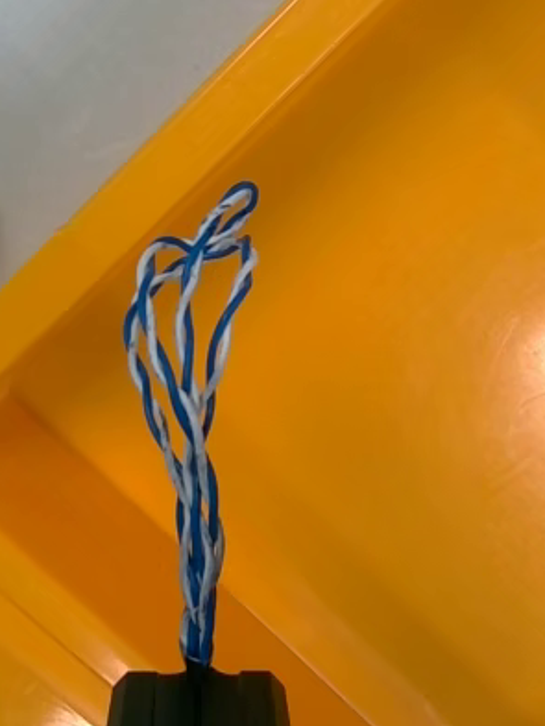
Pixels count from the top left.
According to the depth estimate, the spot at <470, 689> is 31.2 cm from the camera.
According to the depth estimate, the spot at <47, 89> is 23.4 cm from the camera.
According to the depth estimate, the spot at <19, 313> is 18.9 cm from the camera.
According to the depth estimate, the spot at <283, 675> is 28.9 cm from the camera.
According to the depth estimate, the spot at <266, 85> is 17.5 cm from the camera.
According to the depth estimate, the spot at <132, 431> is 27.1 cm from the camera.
